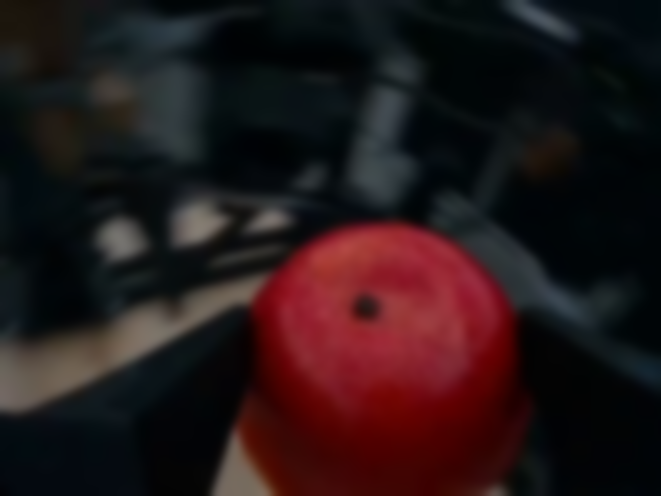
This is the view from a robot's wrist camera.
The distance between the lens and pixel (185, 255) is 602 millimetres.
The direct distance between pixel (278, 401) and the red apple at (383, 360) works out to 23 millimetres.
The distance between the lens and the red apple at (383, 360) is 88 millimetres.
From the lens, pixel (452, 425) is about 88 millimetres away.
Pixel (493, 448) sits 93 millimetres from the camera.
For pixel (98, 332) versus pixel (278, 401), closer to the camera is pixel (278, 401).
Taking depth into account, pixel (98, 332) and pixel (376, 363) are 540 millimetres apart.
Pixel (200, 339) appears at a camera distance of 85 millimetres.
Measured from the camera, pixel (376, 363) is 88 millimetres away.
